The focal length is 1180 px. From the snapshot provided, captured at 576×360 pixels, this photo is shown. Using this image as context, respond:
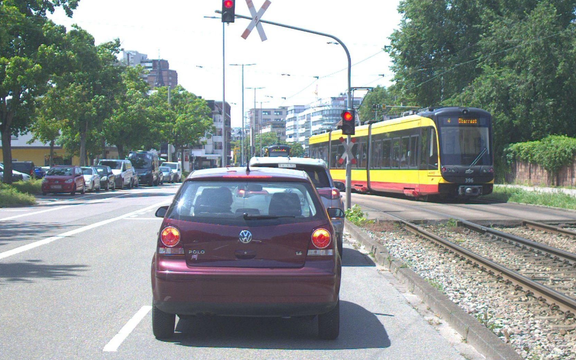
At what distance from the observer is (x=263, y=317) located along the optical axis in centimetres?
952

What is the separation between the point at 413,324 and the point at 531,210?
961 inches

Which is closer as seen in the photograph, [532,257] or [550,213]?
[532,257]

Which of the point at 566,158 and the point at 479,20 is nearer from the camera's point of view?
the point at 566,158

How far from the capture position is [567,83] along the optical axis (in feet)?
234

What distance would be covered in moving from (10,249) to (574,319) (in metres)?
11.2

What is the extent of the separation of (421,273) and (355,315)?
3.85 metres

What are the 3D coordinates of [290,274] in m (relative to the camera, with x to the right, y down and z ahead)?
(0.02, 0.76, 9.50)

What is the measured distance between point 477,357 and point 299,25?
26171 mm

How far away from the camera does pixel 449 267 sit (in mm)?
17779

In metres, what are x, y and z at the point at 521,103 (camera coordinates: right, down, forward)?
(14.50, -4.75, 73.41)

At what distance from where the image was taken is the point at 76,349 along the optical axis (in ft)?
31.6

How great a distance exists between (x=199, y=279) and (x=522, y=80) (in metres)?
64.7

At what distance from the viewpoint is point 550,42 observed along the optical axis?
234 ft

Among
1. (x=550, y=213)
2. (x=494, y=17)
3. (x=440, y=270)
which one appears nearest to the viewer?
(x=440, y=270)

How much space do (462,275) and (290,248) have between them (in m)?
7.41

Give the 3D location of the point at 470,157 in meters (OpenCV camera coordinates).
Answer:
(6.42, -0.80, 41.49)

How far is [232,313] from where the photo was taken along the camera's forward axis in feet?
31.3

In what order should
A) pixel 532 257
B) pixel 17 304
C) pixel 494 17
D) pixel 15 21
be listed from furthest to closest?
pixel 494 17 > pixel 15 21 > pixel 532 257 > pixel 17 304

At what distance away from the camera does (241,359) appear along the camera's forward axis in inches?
361

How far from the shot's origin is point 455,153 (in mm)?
41462

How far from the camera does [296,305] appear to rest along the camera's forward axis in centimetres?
954
